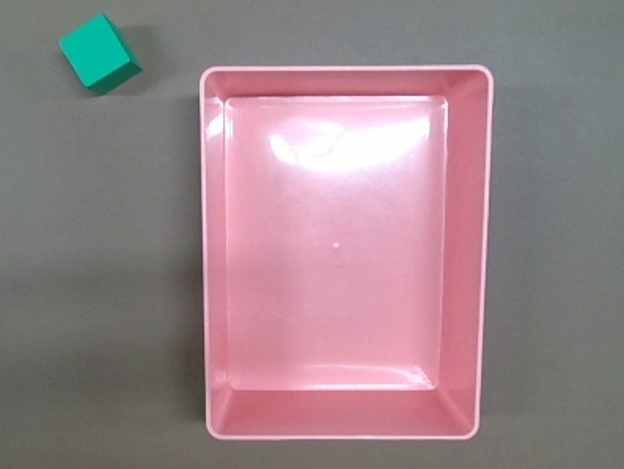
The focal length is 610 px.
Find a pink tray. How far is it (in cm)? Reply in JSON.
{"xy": [480, 244], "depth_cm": 51.8}
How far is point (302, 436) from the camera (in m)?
0.540
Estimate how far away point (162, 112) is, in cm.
60.0
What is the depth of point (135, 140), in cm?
60.5
